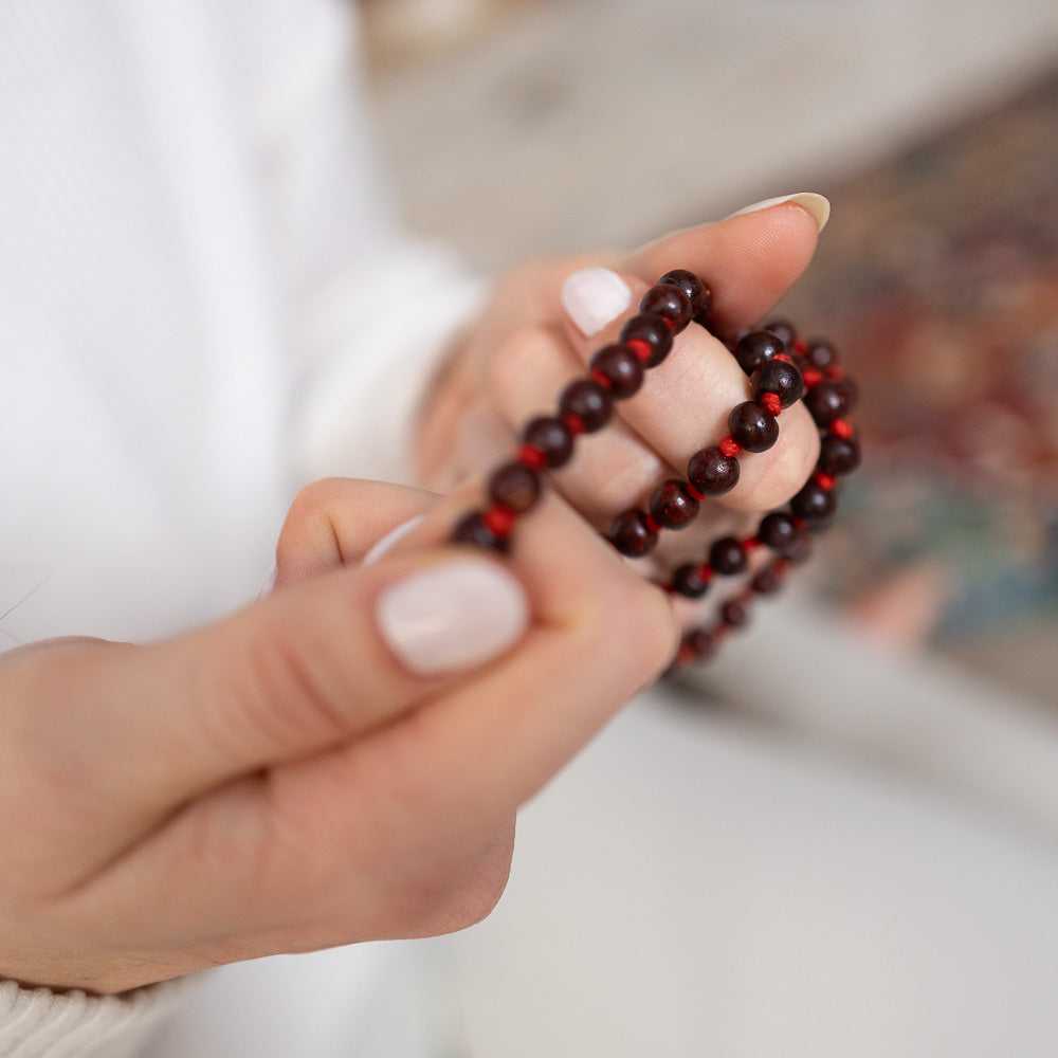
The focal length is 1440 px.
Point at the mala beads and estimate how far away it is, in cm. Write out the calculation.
Location: (707, 469)
Opposite edges: (456, 523), (850, 424)
Size in pixels = √((850 − 456)² + (523 − 424)²) = 406 px
True size ≈ 5.5 cm
Depth = focal length × true size ÷ size in pixels = 1440 × 5.5 ÷ 406 = 19.5 cm
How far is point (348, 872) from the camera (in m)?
0.155
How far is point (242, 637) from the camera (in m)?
0.151
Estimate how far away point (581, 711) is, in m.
0.153
